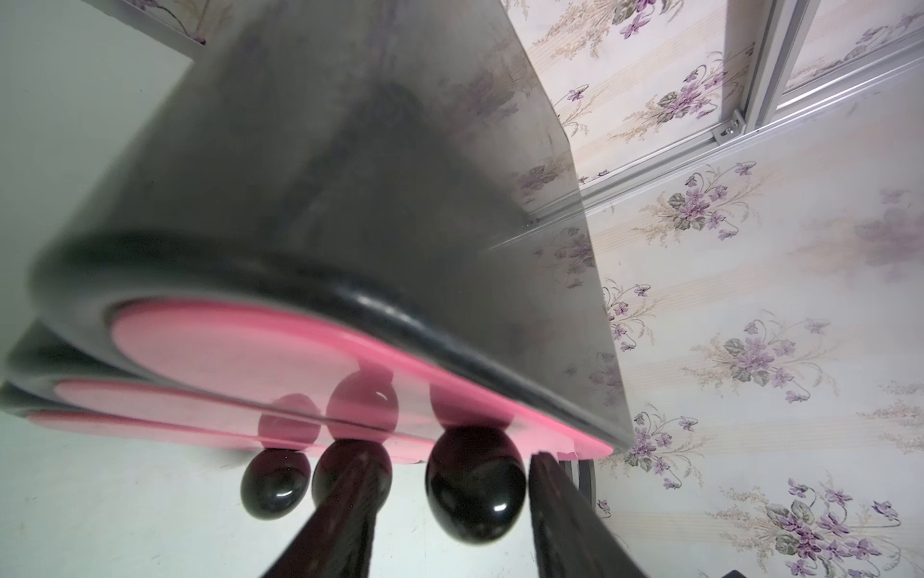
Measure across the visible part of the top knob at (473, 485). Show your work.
Real size ~ 2.9 cm
Opposite edges: (425, 485), (526, 485)
Apparent size = 526 - 425 = 101 px
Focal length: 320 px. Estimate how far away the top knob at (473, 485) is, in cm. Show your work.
Distance from the camera = focal length * real size / apparent size = 320 * 2.9 / 101 = 9.2 cm
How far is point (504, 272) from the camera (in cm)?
8.1
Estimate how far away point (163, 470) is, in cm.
15.5
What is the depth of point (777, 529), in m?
0.457
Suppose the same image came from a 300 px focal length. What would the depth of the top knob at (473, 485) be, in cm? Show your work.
Distance from the camera = focal length * real size / apparent size = 300 * 2.9 / 101 = 8.6 cm
